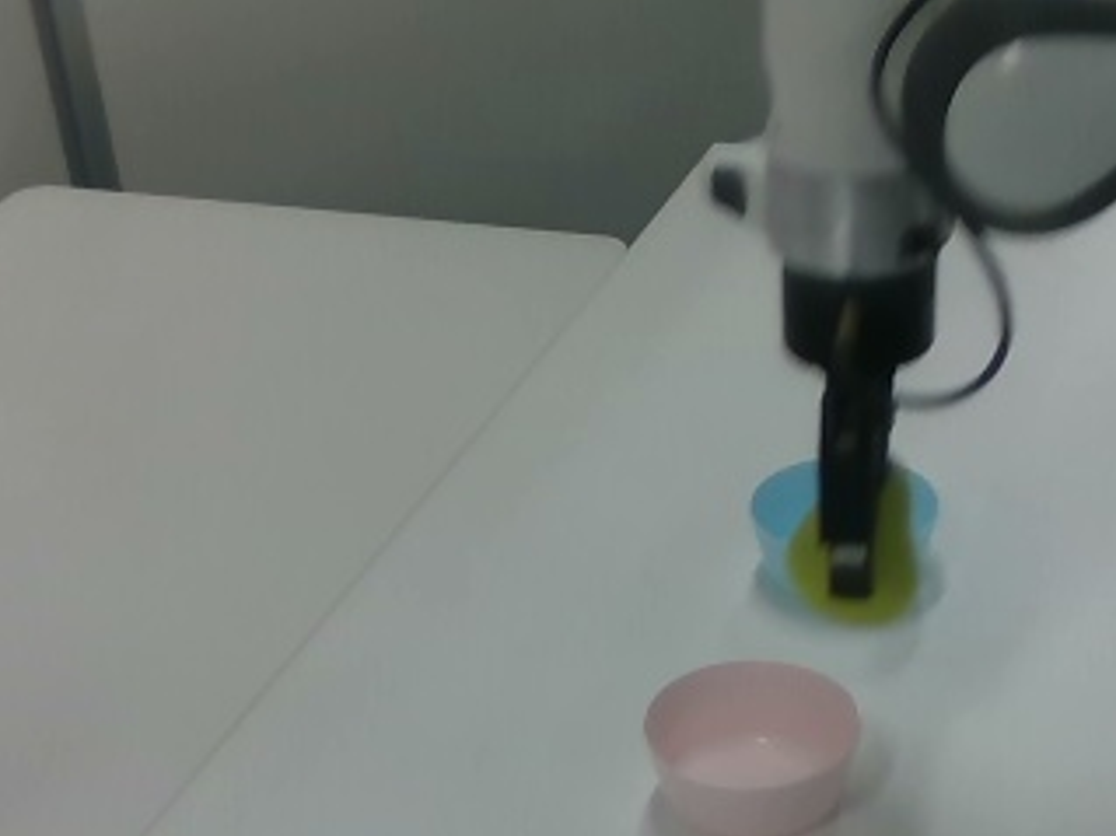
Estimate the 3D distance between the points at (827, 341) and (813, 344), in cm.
0.9
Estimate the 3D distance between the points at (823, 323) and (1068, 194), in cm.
18.0
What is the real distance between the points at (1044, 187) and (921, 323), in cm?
17.1
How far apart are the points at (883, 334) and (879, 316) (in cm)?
1.0
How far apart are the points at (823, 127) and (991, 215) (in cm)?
11.2
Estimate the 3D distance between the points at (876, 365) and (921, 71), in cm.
18.4
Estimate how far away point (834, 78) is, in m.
0.921
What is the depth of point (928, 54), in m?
0.840
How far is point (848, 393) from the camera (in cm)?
101.5
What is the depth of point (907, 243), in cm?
96.6
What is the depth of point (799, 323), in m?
1.010
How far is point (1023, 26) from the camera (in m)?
0.812
